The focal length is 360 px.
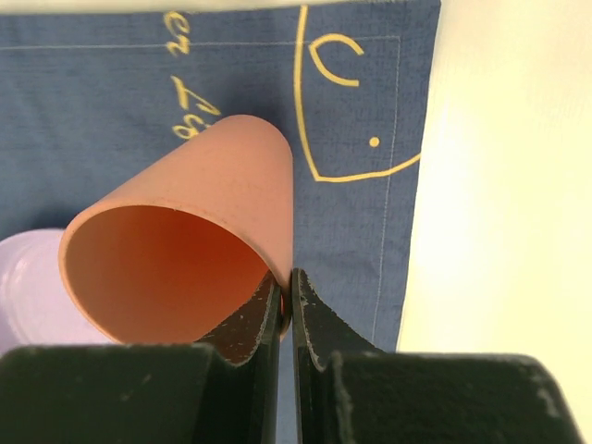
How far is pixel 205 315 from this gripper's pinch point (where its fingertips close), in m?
0.054

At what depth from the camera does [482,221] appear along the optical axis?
0.859 feet

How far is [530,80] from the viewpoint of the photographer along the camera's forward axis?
0.222m

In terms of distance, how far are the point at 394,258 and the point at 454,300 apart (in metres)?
0.065

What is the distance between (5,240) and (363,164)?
0.276 m

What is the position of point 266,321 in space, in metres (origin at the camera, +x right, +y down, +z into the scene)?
(-0.007, 0.024, 0.091)

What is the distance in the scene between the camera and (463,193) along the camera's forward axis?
25.5 cm

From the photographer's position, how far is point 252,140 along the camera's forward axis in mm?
189

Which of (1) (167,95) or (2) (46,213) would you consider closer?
(1) (167,95)

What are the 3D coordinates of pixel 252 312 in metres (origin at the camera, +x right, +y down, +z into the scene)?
(-0.012, 0.023, 0.097)

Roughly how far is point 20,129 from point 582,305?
0.447 m

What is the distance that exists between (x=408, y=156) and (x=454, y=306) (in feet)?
0.439

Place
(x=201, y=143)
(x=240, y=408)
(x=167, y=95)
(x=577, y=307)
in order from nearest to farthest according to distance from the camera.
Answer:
(x=240, y=408) < (x=201, y=143) < (x=167, y=95) < (x=577, y=307)

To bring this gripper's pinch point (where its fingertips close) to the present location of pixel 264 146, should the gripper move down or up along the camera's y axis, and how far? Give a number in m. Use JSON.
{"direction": "up", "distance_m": 0.062}

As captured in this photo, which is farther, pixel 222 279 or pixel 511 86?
pixel 511 86

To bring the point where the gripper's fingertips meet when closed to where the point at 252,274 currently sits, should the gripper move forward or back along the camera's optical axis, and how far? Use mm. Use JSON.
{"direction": "forward", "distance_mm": 45}

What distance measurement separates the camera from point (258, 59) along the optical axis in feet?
0.743

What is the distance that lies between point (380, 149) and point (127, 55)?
0.578 feet

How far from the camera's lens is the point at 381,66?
22.3cm

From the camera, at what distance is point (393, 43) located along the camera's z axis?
0.712 ft

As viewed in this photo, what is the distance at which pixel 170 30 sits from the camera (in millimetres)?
222

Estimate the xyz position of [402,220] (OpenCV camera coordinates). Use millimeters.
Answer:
(78, -3, 264)

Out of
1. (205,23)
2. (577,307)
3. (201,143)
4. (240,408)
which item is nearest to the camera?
(240,408)

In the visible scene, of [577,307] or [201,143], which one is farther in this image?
[577,307]

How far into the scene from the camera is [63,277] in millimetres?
132

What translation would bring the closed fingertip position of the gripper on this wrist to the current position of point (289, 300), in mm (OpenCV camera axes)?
(2, 2, -42)

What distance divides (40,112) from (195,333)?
0.677 ft
